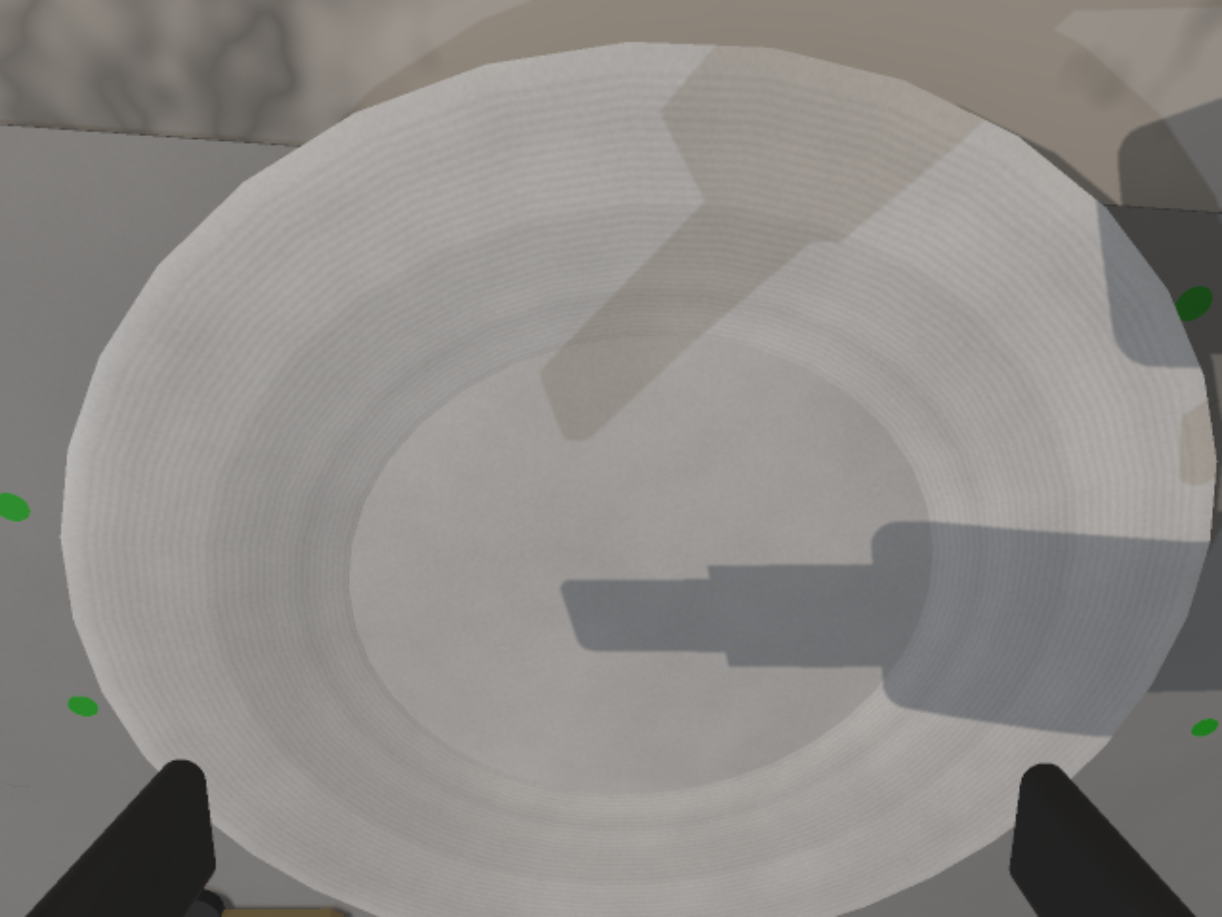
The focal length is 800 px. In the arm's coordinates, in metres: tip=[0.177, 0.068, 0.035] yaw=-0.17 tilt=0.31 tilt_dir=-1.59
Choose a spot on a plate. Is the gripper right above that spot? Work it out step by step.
Plate: at (638, 491)
Spot straight below the gripper: (597, 534)
Error right in the image ≈ 0.008 m
Error up in the image ≈ 0.009 m
Image right, in the arm's axes = (cos(yaw), sin(yaw)) = (cos(-0.17), sin(-0.17)) = (0.986, -0.169)
Image up, in the arm's axes = (-sin(yaw), cos(yaw)) = (0.169, 0.986)
Move = error right · image right + error up · image up = 0.008 · (0.986, -0.169) + 0.009 · (0.169, 0.986) = (0.009, 0.008) m
New position = tip + move = (0.177, 0.068) + (0.009, 0.008) = (0.186, 0.076) m
Distance to move = √(0.009² + 0.008²) = 0.012 m
Lined up (within 0.02 m)? 0.012 < 0.02, so yes
